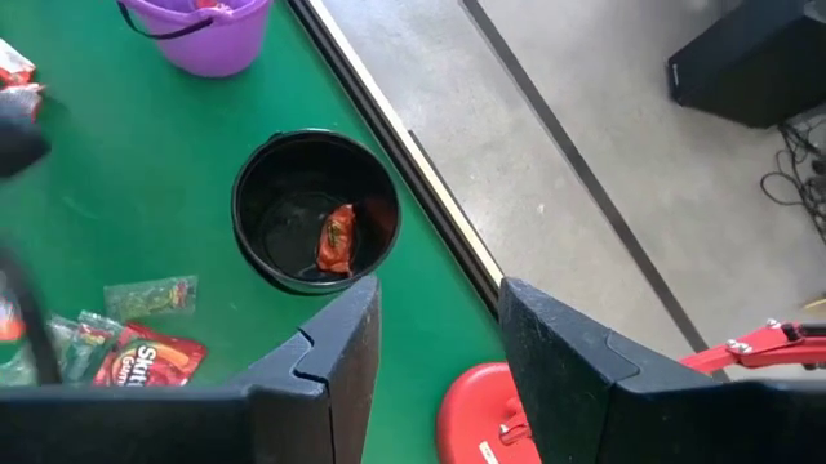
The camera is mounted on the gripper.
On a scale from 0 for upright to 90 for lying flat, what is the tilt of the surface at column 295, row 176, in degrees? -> 10 degrees
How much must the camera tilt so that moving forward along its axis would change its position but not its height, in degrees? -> 67 degrees
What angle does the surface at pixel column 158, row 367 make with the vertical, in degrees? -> 83 degrees
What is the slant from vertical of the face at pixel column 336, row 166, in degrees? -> 6 degrees
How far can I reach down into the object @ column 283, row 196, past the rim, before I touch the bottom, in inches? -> 4.4 inches
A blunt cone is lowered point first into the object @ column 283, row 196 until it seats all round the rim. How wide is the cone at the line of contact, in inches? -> 5.4 inches
